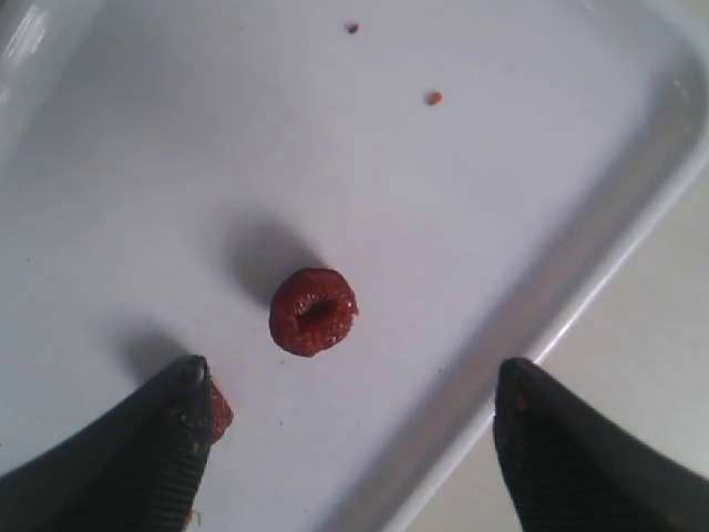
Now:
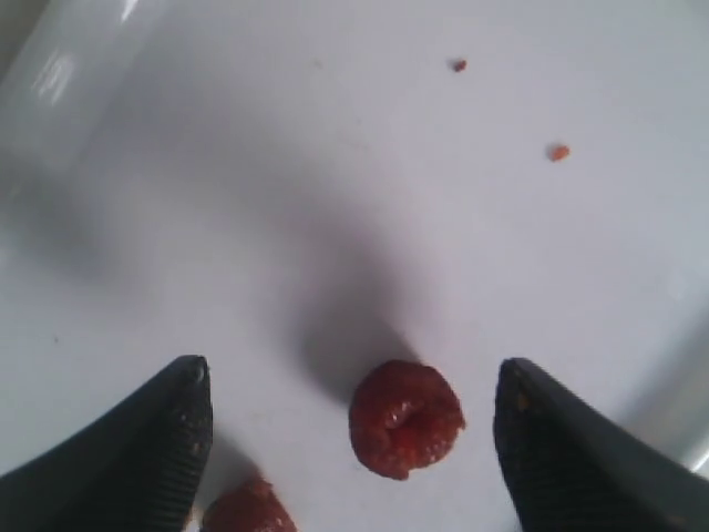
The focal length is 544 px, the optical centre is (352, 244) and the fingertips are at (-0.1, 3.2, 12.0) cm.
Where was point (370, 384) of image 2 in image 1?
[285, 286]
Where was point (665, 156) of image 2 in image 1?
[519, 100]
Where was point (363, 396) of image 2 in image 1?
[280, 295]
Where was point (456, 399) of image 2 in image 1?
[352, 293]
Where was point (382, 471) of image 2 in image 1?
[293, 350]
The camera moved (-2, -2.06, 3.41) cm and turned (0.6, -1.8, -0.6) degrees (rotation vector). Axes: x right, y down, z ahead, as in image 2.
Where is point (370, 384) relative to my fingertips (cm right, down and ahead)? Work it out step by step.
Match in image 1: (285, 286)
Lens distortion: small
Without the rotation = (285, 286) rotated by (-0.6, 1.8, 0.6) degrees = (302, 291)
Disparity in y = 291 − 384 = -93 px
Pixels from centre = 291 − 244 = 47 px
Depth = (focal length × move down − pixels from centre × move ahead) / disparity = (544 × (-2.06) − 47 × 3.41) / (-93) = (-1120.64 − 160.27) / (-93) = -1280.91 / (-93) = 13.8 cm
Right of the camera = (x − centre x) × depth / focal length = (370 − 352) × 13.8 / 544 = 0.5 cm
Down from the camera = (y − centre y) × depth / focal length = (384 − 244) × 13.8 / 544 = 3.6 cm
Offset = (right, down, depth) − fingertips = (0.5, 3.6, 13.8) − (-0.1, 3.2, 12.0) = (0.6, 0.4, 1.8) cm
If I closed now, would that point be between the fingertips? no
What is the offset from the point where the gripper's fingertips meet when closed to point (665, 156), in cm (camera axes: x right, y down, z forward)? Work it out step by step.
Match in image 1: (519, 100)
Lens distortion: small
Without the rotation = (519, 100) rotated by (-0.6, 1.8, 0.6) degrees = (539, 106)
Disparity in x = 539 − 665 = -126 px
Pixels from centre = 539 − 352 = 187 px
Depth = (focal length × move right − pixels from centre × move ahead) / disparity = (544 × (-2) − 187 × 3.41) / (-126) = (-1088 − 637.67) / (-126) = -1725.67 / (-126) = 13.7 cm
Right of the camera = (x − centre x) × depth / focal length = (665 − 352) × 13.7 / 544 = 7.9 cm
Down from the camera = (y − centre y) × depth / focal length = (156 − 244) × 13.7 / 544 = -2.2 cm
Offset = (right, down, depth) − fingertips = (7.9, -2.2, 13.7) − (-0.1, 3.2, 12.0) = (8.0, -5.4, 1.7) cm
If I closed now, would that point be between the fingertips? no
